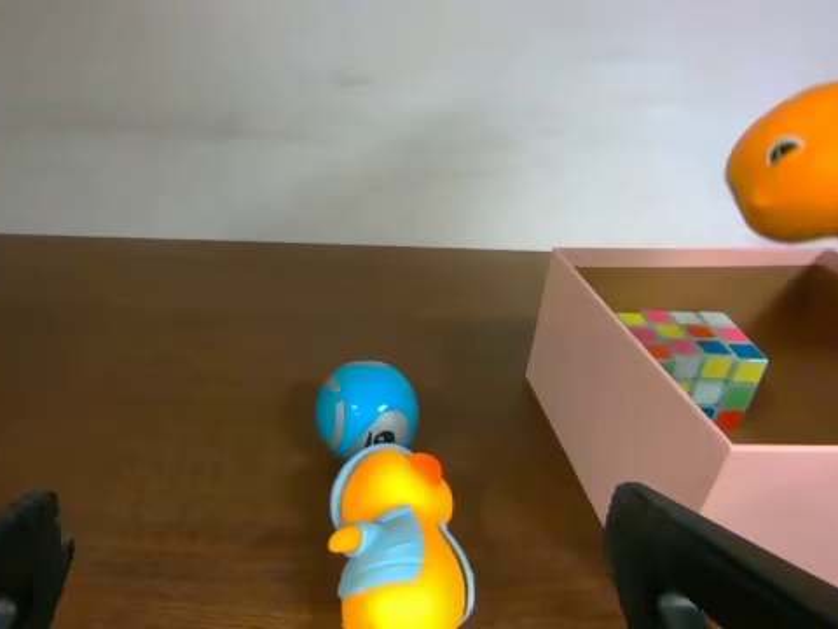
how far is the duck at <391, 544> off the gripper line vertically in the hand cam
I need it in millimeters. 115 millimetres down.
Forward distance along the approach axis, fingertips to the duck at <391, 544>? I need it in millimeters. 98 millimetres.
fingers to the container at <620, 411> how far
I need it in millimeters. 238 millimetres.
Which way must you shift to be aligned with the duck at <391, 544>: left or right? Right.
Do we move right or left to line up with the ball at <365, 406>? Right.
